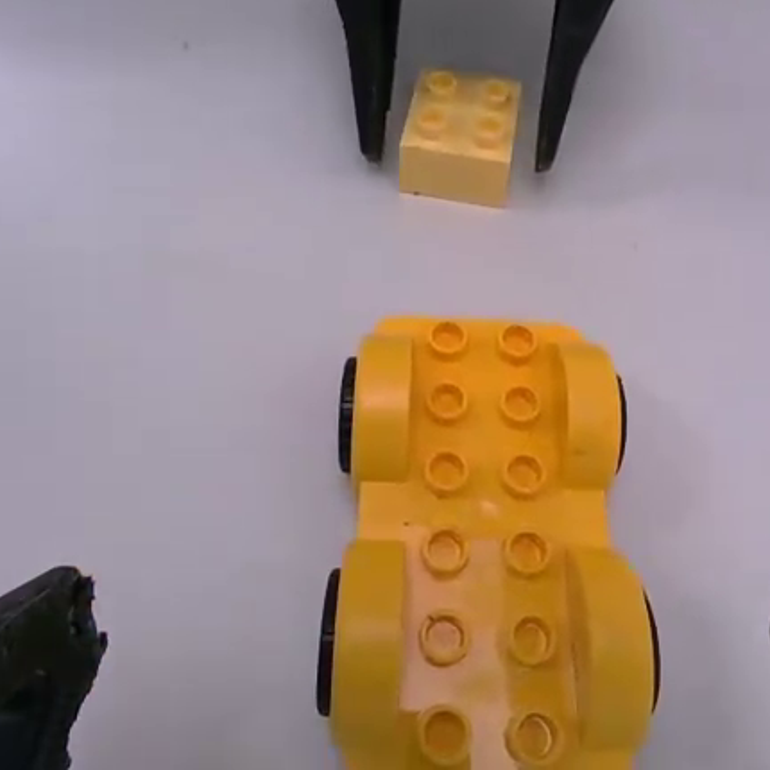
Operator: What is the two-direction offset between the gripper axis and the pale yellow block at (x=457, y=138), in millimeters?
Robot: 6 right, 39 up
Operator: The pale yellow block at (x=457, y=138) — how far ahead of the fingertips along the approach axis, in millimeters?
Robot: 138
